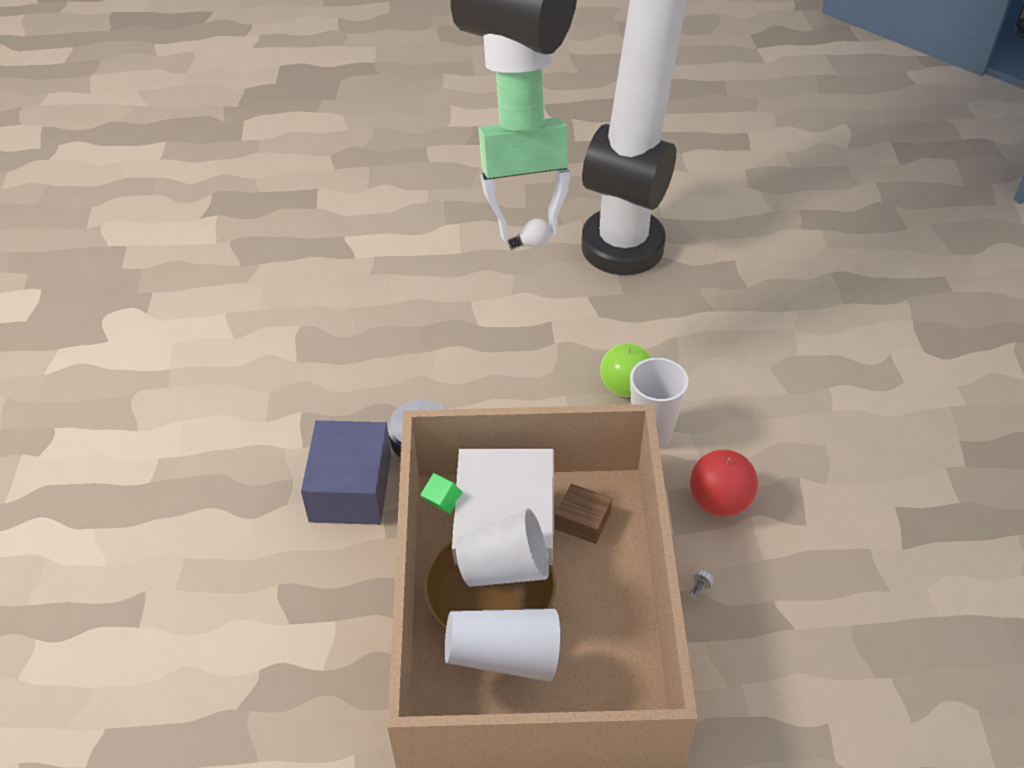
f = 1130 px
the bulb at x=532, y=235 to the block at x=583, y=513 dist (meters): 0.3
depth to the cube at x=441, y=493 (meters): 1.3
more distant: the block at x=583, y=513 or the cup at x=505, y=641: block
